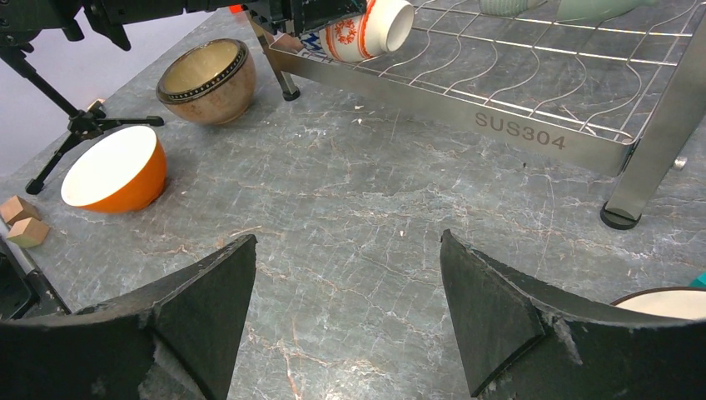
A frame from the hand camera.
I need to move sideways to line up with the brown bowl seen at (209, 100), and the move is 6 in to the left.
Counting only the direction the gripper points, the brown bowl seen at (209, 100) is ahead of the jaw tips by 11 in.
